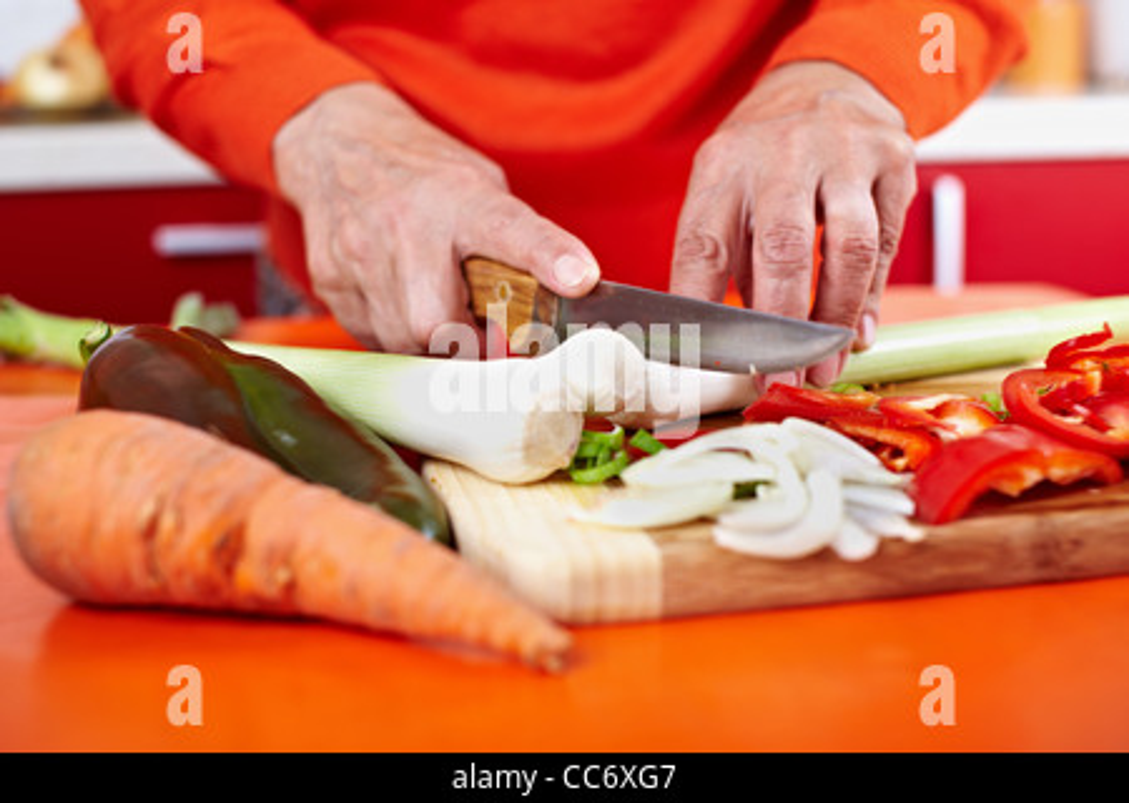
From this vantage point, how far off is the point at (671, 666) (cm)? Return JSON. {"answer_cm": 84.3}
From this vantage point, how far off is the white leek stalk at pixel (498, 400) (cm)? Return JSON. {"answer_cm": 97.9}
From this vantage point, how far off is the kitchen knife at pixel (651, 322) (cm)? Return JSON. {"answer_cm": 103.5}
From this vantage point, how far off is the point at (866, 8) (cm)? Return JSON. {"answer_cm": 122.7}
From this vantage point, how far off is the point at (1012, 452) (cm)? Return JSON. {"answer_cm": 91.2}
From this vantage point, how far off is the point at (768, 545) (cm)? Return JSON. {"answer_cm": 88.1}
